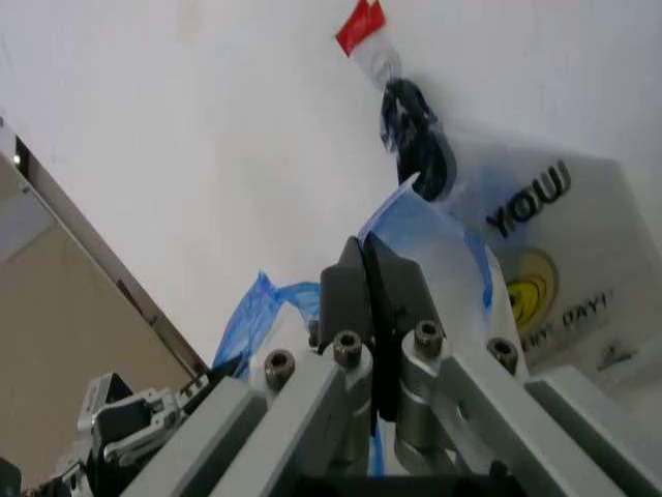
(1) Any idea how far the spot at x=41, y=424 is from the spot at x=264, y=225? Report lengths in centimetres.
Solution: Roughly 192.2 centimetres in a straight line.
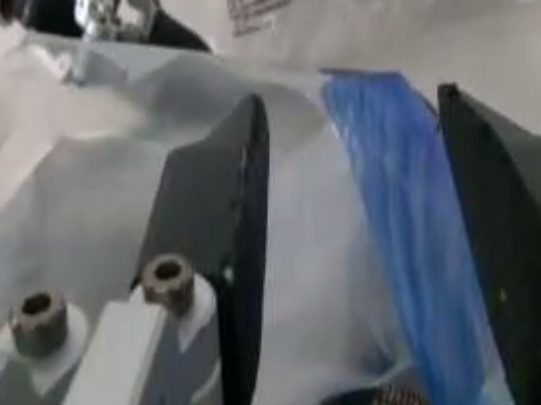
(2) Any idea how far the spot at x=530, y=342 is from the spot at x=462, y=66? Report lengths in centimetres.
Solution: Roughly 46.8 centimetres in a straight line.
